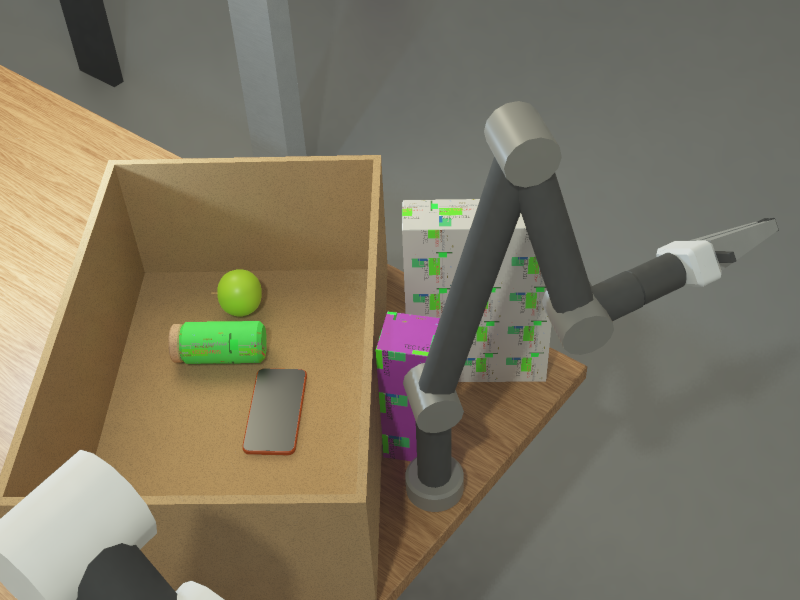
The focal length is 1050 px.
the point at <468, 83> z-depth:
10.3 feet
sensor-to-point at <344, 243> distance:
5.4 feet
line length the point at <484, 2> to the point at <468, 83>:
1.6 feet
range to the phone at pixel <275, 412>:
4.8 feet
